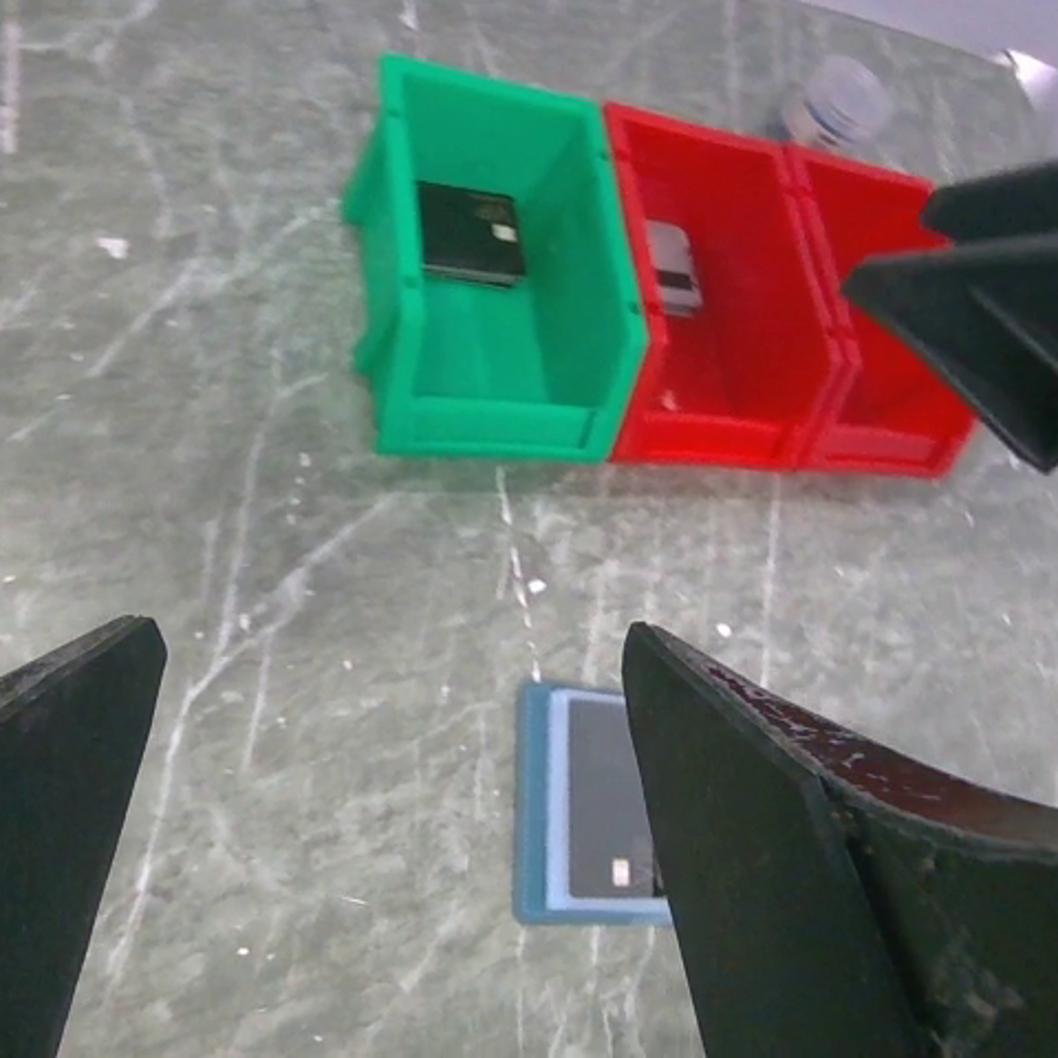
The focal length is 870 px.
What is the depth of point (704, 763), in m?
0.116
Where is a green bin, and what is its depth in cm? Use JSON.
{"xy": [492, 408], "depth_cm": 39.8}
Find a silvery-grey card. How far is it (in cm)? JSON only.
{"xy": [671, 261], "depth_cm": 52.1}
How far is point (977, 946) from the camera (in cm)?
6.2
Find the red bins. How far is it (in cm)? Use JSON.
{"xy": [724, 433], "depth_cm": 44.7}
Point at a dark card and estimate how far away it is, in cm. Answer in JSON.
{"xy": [470, 234], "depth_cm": 47.0}
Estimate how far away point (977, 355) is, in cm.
24.6
